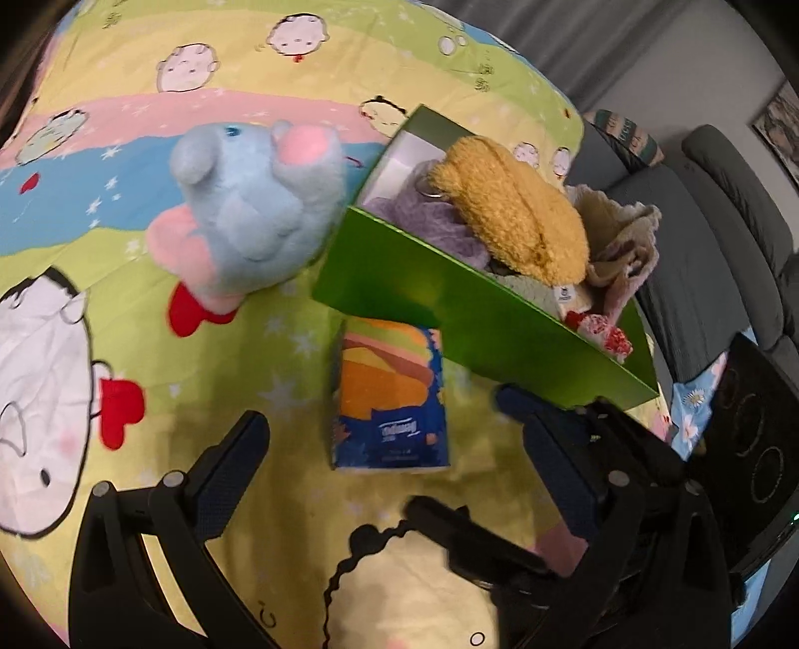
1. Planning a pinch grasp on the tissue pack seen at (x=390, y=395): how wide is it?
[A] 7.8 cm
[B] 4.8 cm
B
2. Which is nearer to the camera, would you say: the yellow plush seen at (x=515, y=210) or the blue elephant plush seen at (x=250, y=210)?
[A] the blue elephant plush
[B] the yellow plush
A
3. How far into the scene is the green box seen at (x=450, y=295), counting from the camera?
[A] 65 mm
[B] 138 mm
B
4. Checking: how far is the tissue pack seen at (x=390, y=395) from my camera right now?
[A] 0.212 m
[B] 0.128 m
B
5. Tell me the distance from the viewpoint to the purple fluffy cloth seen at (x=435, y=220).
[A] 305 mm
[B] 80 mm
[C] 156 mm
C
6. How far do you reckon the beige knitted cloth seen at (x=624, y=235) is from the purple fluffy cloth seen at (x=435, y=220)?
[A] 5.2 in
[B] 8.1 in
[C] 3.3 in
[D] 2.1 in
A
